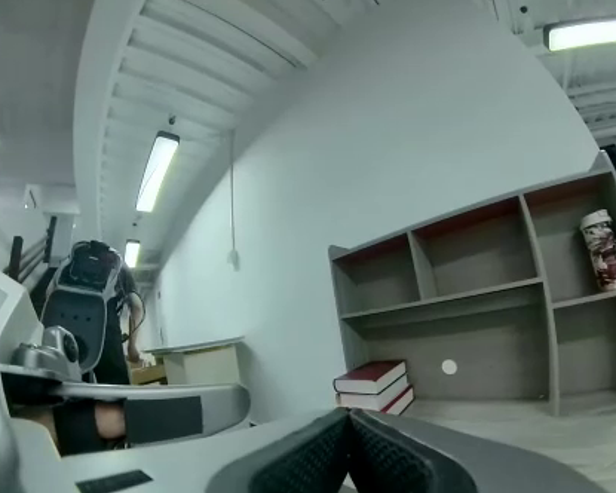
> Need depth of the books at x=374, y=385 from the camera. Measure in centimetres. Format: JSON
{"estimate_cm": 49}
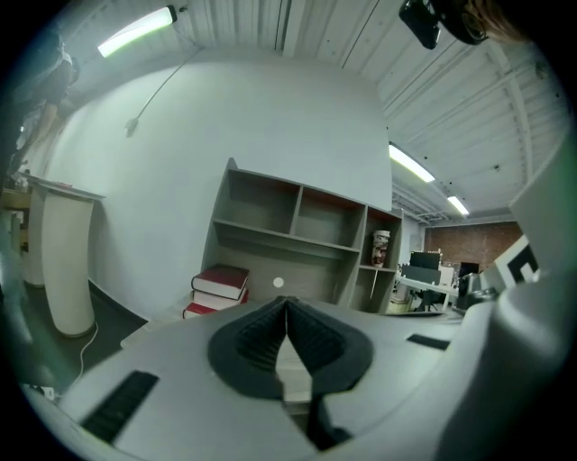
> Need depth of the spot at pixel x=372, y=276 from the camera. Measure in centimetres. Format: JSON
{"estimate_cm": 68}
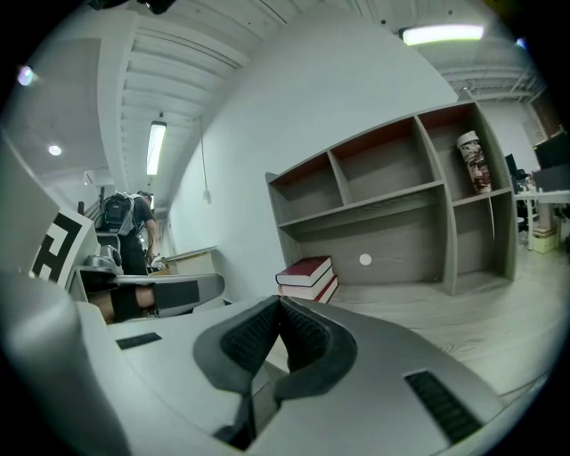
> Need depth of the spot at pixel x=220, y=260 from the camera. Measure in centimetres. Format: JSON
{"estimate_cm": 130}
